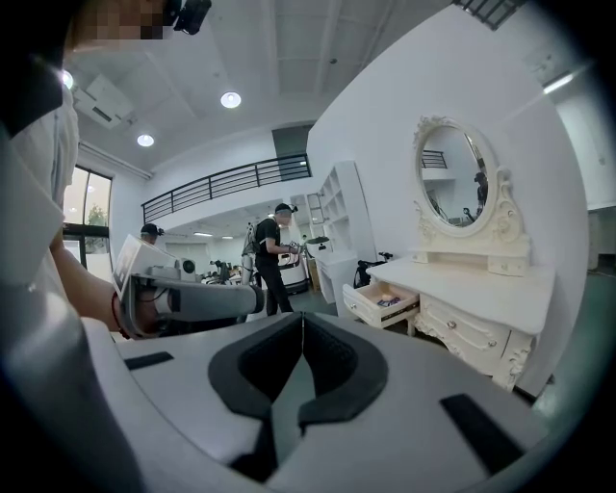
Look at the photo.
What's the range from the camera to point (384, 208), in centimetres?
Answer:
128.9 cm.
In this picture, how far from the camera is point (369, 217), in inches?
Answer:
Roughly 64.1 in.
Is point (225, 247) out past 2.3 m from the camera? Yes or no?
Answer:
Yes
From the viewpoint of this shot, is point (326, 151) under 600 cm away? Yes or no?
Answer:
Yes
